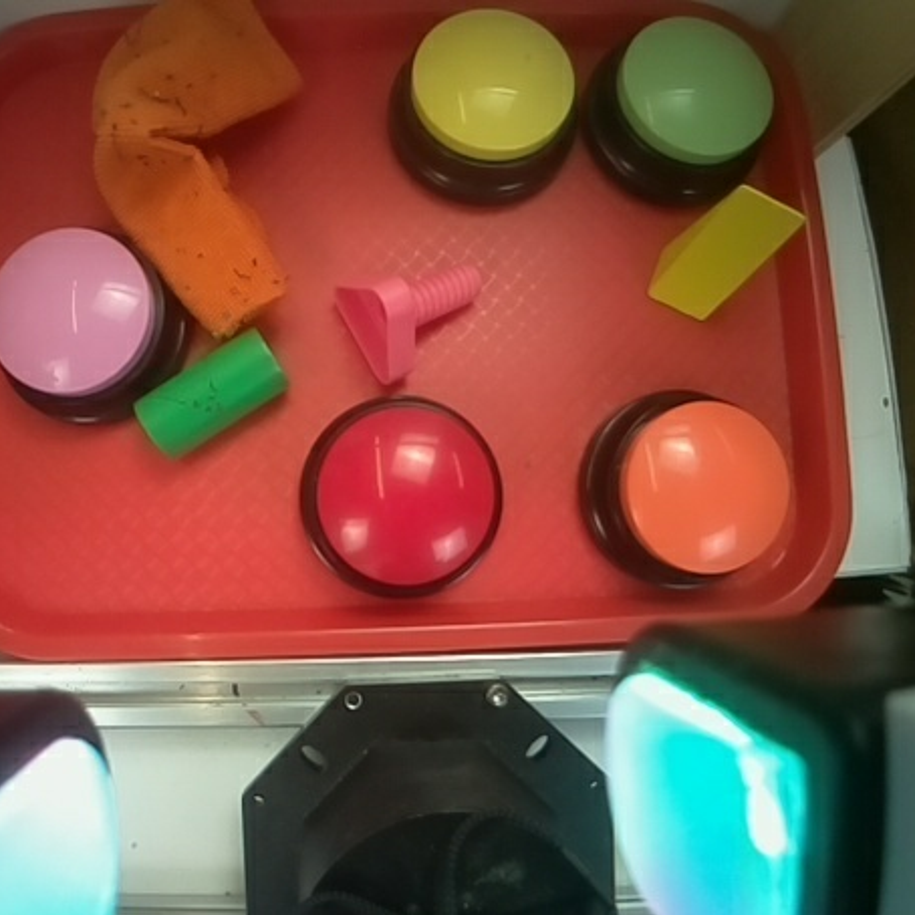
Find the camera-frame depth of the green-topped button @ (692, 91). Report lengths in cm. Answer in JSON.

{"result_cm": 28.1}

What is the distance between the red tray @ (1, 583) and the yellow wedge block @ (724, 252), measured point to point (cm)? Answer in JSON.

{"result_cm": 35.2}

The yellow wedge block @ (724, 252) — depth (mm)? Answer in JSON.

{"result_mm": 275}

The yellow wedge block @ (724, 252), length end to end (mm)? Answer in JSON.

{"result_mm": 66}

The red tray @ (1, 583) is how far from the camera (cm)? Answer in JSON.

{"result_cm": 30.0}

